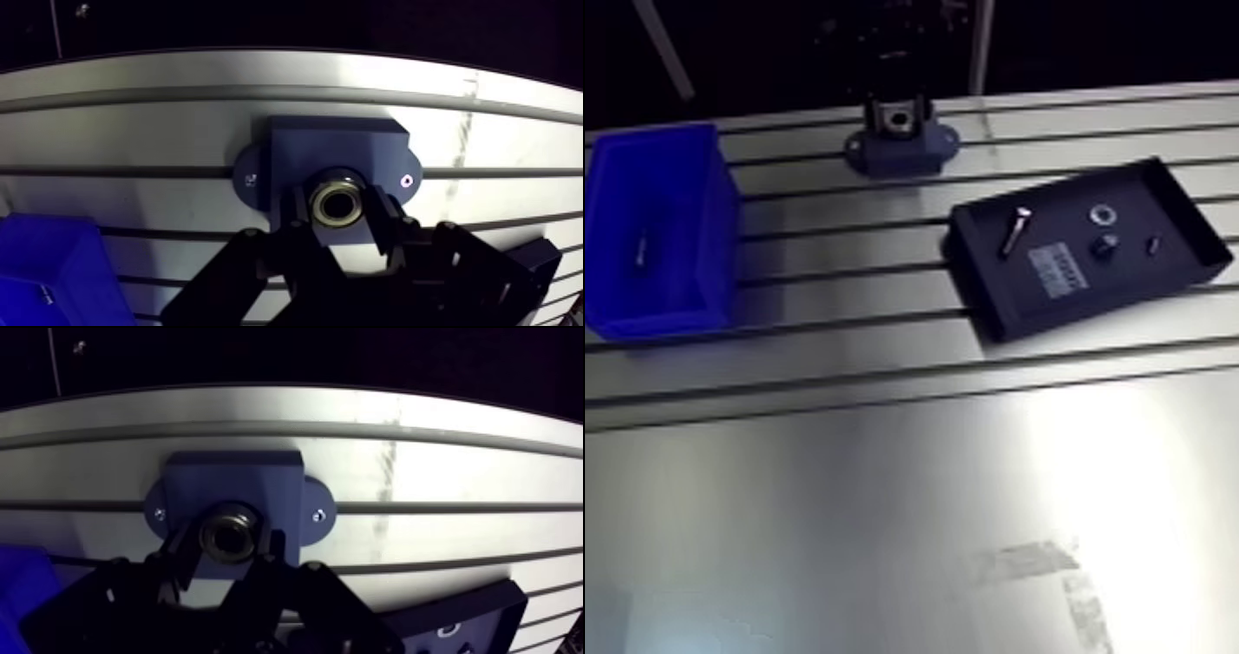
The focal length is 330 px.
Distance of the dark blue-grey housing at pixel column 347, row 147 from the lens? (in cm) Tell me briefly. -> Depth: 17.3 centimetres.
Which is nearer to the camera, would you say: the surface at column 360, row 165 or the surface at column 349, row 269? Answer in a sentence. -> The surface at column 360, row 165 is nearer the lens.
Depth reading at the surface at column 501, row 249? (in cm) Tell me briefly. -> 24.8 centimetres or so.
Quick one: depth of the surface at column 157, row 78? (in cm) Tell me briefly. -> Estimated at 17.5 centimetres.
Judging by depth only, is the surface at column 472, row 127 nearer to the viewer than the surface at column 64, row 294? -> no
How far is the surface at column 360, row 165 from the dark blue-grey housing at pixel column 347, row 147? (in cm) Tell me briefly. -> Best guess: 1.3 centimetres.
Let me know the depth of the surface at column 322, row 54. (in cm) Tell me briefly. -> About 17.3 centimetres from the camera.
